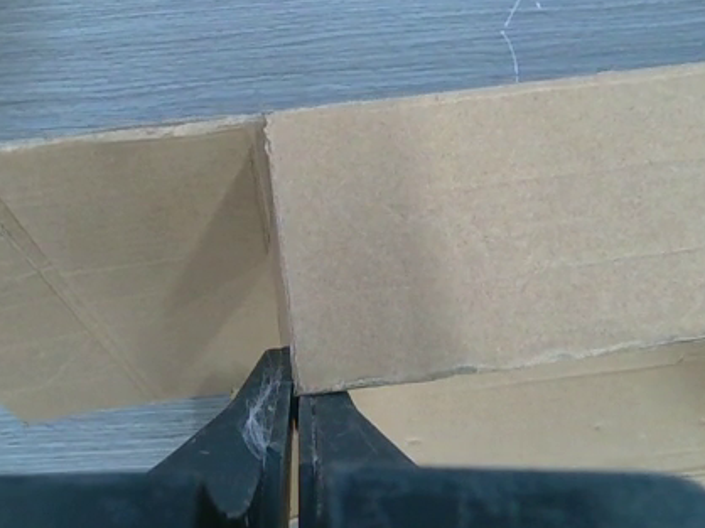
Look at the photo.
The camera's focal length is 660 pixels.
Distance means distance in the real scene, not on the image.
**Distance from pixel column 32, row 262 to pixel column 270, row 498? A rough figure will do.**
roughly 4 inches

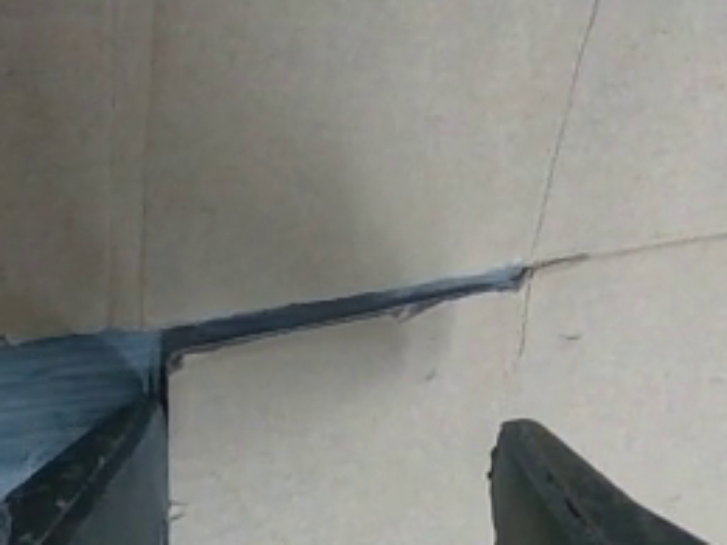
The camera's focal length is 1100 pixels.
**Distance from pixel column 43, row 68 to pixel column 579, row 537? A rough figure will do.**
roughly 3 inches

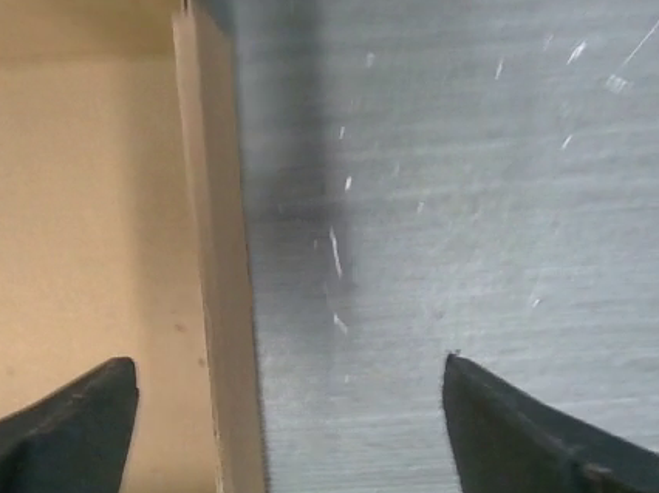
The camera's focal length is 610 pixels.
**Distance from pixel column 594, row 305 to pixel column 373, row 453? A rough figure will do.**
roughly 4 inches

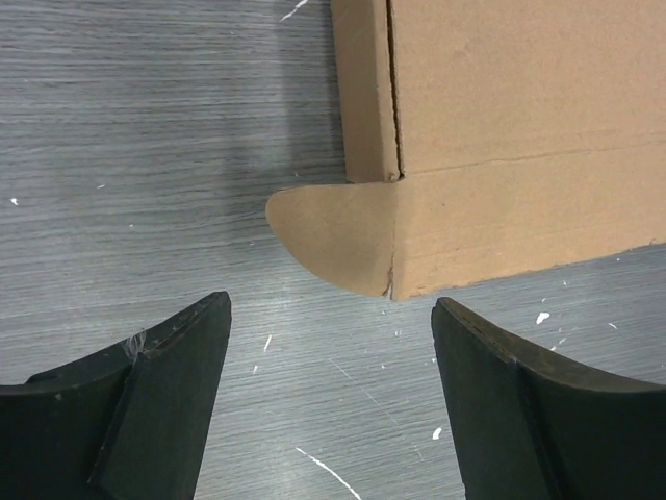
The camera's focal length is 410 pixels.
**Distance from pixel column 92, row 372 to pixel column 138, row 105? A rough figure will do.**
roughly 6 inches

